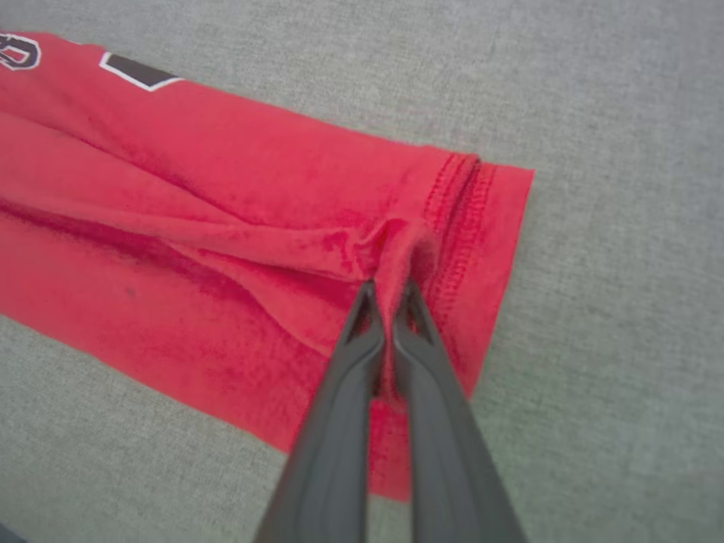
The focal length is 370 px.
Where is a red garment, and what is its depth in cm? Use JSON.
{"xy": [207, 226], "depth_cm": 13.5}
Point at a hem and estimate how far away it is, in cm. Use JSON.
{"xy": [478, 226], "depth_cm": 11.5}
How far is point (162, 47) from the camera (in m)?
0.18
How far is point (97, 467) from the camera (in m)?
0.14
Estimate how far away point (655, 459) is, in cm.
11.3
